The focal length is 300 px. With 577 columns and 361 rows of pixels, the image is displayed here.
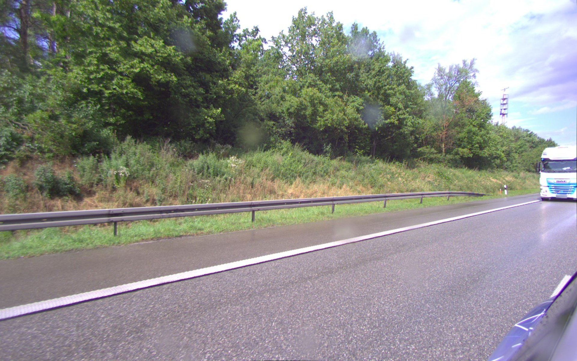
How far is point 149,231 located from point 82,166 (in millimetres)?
4329

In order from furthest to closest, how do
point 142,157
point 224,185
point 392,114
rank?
point 392,114
point 224,185
point 142,157

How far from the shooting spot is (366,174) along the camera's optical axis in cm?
2094

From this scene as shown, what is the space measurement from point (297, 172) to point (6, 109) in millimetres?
12623

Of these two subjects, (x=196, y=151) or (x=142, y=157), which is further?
(x=196, y=151)

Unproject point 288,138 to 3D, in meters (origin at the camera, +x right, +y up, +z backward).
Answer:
(0.31, 2.74, -22.23)

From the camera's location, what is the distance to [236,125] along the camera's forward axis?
1817 centimetres

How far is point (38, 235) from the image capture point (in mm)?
7630

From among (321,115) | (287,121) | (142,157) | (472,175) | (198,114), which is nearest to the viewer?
(142,157)

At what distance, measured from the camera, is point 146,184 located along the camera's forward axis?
11326 millimetres

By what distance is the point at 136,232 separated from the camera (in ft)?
25.7

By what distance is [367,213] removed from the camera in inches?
507

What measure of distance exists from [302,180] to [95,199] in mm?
10305

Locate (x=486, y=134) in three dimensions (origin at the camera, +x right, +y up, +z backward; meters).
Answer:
(28.33, 5.69, -41.95)

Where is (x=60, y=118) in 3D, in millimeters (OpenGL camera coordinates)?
(-7902, 1969, -10533)

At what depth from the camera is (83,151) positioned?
1121 centimetres

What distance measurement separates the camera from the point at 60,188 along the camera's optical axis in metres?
9.22

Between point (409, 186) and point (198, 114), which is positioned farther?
point (409, 186)

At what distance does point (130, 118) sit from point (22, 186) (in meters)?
6.38

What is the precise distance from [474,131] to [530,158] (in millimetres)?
38872

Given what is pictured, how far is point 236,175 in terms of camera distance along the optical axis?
47.1ft

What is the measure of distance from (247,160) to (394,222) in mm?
8184

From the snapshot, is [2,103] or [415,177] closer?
[2,103]
